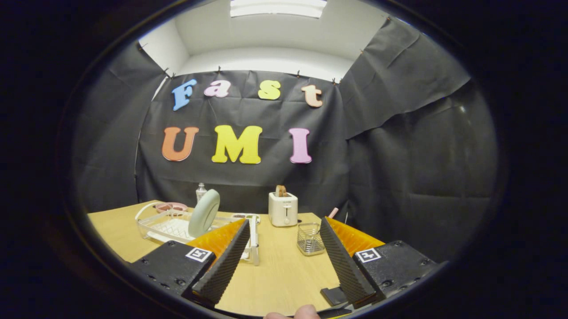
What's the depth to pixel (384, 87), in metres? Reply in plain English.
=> Roughly 0.589 meters.
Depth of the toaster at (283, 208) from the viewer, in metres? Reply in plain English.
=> Its depth is about 0.628 meters.
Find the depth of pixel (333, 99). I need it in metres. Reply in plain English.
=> Close to 1.223 meters.
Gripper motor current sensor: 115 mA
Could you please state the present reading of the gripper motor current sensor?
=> The gripper motor current sensor reads 115 mA.
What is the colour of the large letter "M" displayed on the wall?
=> The letter "M" is yellow.
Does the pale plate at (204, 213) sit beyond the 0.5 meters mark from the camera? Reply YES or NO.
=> NO.
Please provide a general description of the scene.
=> A wide-angle view shows a light wooden table holding several kitchen items, including a toaster and a rack with a plate, with two gripper fingers in the foreground. Behind the table, dark fabric covers the walls and bears large colourful letters. A bright light is visible on the ceiling.
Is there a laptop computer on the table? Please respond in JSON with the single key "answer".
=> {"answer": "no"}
